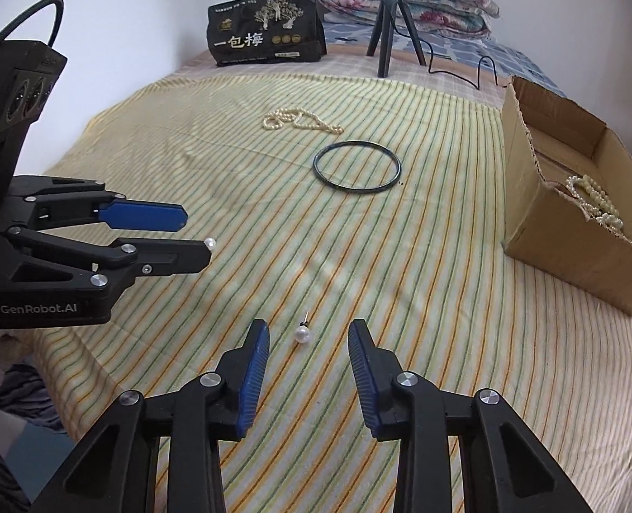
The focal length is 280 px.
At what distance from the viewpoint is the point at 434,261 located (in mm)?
158

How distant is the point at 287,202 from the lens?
7.66 inches

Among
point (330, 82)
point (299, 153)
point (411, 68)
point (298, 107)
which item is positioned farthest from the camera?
point (411, 68)

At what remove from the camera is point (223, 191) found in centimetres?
20.9

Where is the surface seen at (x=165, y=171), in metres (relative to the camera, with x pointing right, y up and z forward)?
(-0.147, 0.083, 0.237)

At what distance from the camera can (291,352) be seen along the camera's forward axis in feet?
0.441

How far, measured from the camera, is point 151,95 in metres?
0.400

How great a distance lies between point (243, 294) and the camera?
0.156 metres

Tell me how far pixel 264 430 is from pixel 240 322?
6.0 cm

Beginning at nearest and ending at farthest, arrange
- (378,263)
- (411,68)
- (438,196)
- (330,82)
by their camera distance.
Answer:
(378,263)
(438,196)
(330,82)
(411,68)

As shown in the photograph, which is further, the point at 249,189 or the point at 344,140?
the point at 344,140

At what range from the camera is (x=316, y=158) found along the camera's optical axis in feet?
0.719

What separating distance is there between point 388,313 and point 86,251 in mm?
147

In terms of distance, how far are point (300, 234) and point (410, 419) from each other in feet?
0.439

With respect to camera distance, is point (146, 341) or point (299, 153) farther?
point (299, 153)

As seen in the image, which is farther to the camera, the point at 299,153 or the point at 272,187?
the point at 299,153

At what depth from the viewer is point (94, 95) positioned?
1.132ft

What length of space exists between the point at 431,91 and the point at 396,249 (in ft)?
0.918

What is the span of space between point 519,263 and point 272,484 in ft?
0.641

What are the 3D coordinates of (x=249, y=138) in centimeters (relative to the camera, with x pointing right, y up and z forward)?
(-6.6, 11.6, 25.3)

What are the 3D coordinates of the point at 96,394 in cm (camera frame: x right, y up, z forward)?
(-13.4, -8.6, 11.6)

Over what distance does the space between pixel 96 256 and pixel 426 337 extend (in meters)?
0.159

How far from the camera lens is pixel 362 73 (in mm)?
364
